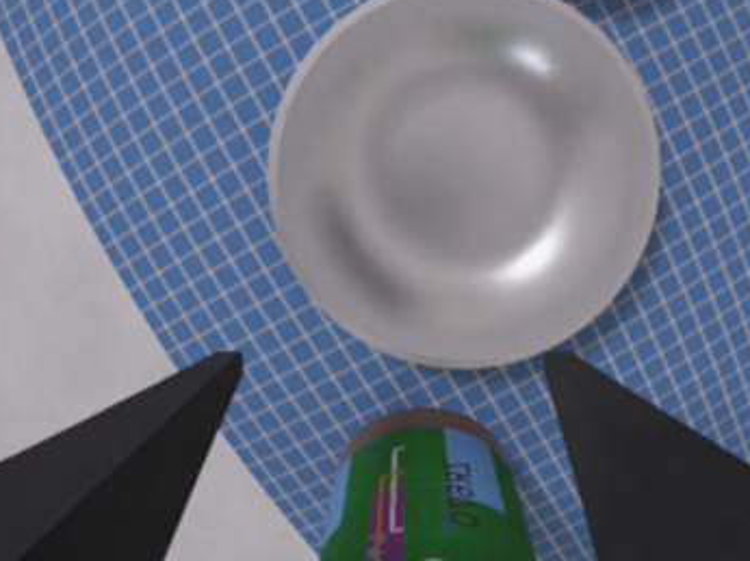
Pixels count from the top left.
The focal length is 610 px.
sideways and up-down TCP shift to the bottle:
0 inches to the right; 2 inches down
TCP aim correction toward point (x=207, y=146):
3 inches to the left; 2 inches up
camera-to-bottle distance:
5 inches
EE-frame delta to the bowl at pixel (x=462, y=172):
1 inch to the right; 1 inch up; 3 inches forward
point (x=207, y=146) approach depth from the gripper tips:
3 inches
